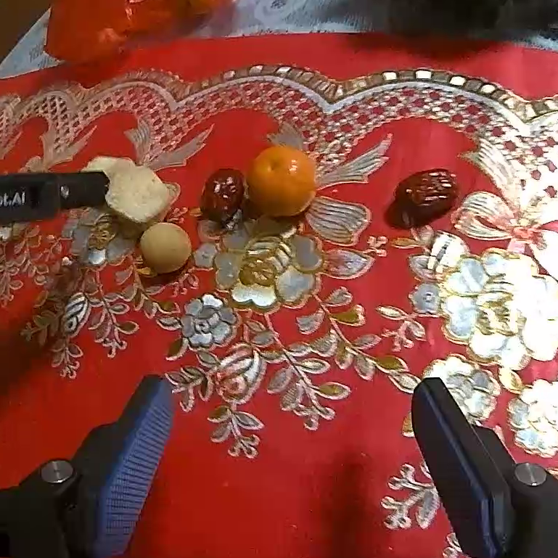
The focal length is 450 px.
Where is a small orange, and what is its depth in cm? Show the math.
Position in the image: (283, 173)
Opposite edges: (281, 145), (281, 216)
Span in the image = 216 − 145 = 71 px
True span ≈ 3.3 cm
Depth = focal length × true span / span in the image = 450 × 3.3 / 71 = 20.9 cm
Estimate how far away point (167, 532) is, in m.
0.162
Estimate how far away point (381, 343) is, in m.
0.174
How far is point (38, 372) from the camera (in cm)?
21.7
